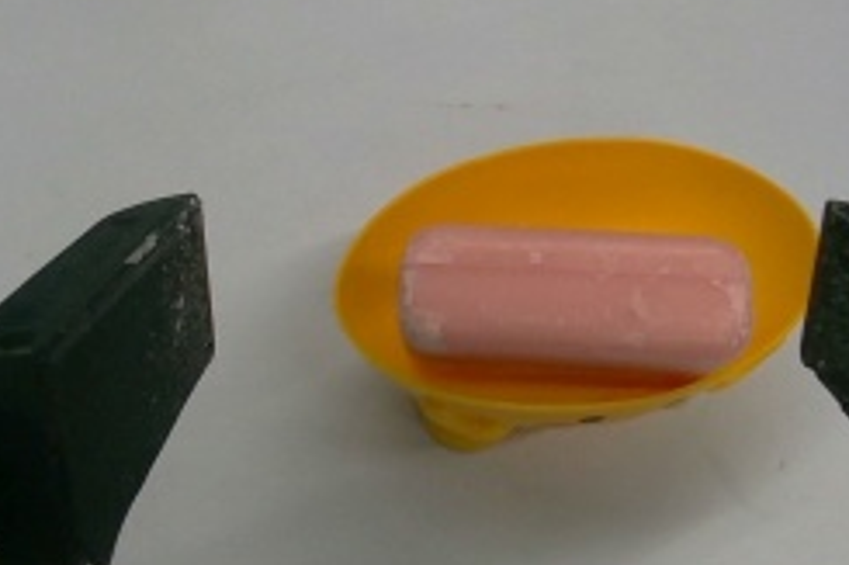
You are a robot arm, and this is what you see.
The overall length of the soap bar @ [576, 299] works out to 74 mm.
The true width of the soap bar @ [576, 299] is 29 mm.
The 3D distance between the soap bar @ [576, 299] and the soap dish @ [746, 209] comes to 74 mm.
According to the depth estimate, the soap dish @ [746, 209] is 205 mm from the camera.
